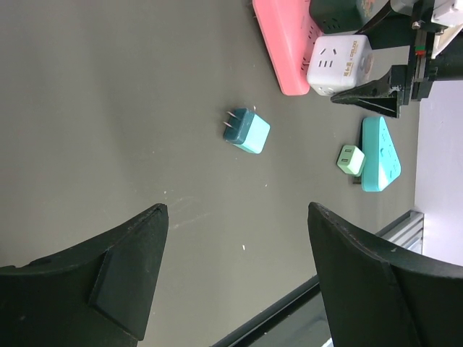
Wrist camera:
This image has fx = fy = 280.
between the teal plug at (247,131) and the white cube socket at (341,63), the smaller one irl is the teal plug.
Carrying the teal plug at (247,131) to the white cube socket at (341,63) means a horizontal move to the right in the frame.
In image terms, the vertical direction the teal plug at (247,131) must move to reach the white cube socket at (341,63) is up.
